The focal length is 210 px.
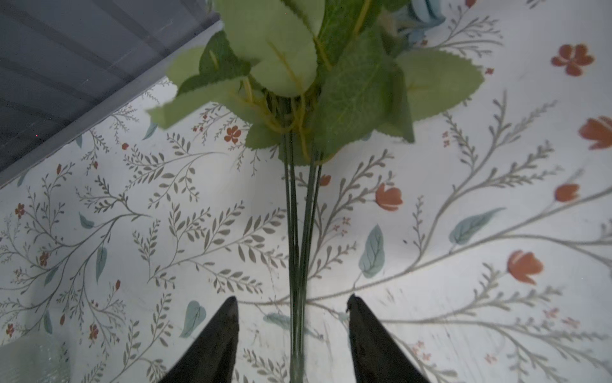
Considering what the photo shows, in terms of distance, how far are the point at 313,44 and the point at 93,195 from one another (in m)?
0.261

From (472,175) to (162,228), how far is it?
234 mm

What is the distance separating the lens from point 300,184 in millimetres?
156

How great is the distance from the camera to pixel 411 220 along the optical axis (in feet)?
0.432

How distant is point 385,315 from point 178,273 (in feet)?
0.527

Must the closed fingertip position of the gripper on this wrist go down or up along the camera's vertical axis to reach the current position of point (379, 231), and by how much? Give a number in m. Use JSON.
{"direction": "up", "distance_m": 0.024}

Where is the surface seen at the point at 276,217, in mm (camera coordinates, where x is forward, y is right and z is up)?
(159, -14, -21)

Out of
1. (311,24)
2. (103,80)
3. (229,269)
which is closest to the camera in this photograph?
(311,24)

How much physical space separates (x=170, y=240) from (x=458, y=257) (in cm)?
21.1

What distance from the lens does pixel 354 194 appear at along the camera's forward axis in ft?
0.471

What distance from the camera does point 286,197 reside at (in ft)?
0.517

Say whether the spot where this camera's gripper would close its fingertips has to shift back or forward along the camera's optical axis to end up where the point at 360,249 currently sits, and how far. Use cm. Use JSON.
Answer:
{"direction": "forward", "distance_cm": 4.5}

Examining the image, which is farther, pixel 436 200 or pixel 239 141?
pixel 239 141

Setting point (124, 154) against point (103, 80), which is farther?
point (103, 80)

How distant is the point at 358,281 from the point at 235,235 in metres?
0.095

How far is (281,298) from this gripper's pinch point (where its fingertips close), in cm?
6.3

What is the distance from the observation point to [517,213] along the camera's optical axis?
117 mm

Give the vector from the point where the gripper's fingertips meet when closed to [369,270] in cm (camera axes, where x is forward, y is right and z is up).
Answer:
(4.2, 4.8, 0.0)

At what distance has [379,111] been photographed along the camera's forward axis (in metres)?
0.092

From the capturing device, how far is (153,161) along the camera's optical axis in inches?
7.92

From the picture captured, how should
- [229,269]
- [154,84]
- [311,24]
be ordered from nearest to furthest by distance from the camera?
1. [311,24]
2. [229,269]
3. [154,84]

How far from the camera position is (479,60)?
129 mm

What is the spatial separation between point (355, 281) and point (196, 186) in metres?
0.143

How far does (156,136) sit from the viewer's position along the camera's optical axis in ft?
0.666

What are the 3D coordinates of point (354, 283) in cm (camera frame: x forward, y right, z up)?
(13.8, 3.9, -5.9)

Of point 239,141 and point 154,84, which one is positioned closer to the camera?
point 239,141

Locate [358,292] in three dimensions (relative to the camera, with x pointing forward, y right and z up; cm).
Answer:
(13.7, 4.1, -6.3)
